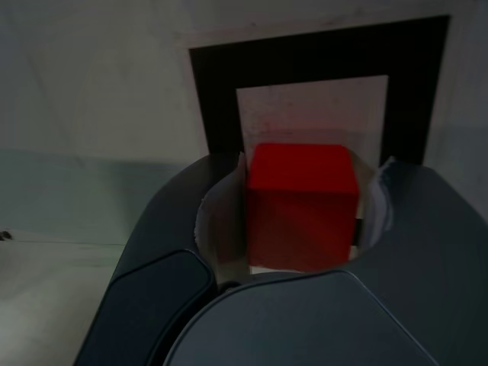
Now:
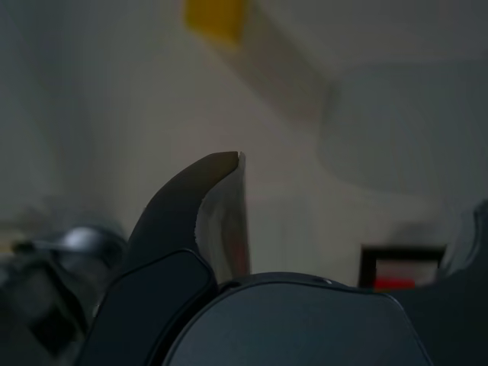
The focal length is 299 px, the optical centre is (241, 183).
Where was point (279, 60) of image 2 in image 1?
out of view
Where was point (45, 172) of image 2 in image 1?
out of view
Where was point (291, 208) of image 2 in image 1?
out of view
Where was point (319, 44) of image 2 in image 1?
out of view
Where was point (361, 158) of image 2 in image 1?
out of view
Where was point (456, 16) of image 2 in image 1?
out of view
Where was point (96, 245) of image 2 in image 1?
out of view
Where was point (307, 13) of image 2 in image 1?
out of view
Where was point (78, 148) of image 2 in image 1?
out of view
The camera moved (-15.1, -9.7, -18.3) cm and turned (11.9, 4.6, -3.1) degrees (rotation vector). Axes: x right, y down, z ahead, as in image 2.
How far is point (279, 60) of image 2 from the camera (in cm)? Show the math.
Same point in image 1: out of view, so can't triangulate
Estimated depth ≈ 26.6 cm
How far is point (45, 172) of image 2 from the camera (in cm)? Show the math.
Same point in image 1: out of view, so can't triangulate
Estimated depth ≈ 33.5 cm
